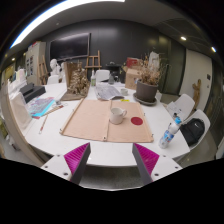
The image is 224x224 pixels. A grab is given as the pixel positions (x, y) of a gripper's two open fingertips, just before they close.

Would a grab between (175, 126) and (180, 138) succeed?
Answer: No

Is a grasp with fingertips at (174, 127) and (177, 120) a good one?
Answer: Yes

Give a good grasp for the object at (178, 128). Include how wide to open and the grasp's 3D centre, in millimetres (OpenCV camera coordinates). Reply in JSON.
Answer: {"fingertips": [[172, 118], [179, 129]], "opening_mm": 78, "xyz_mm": [315, 61, 343]}

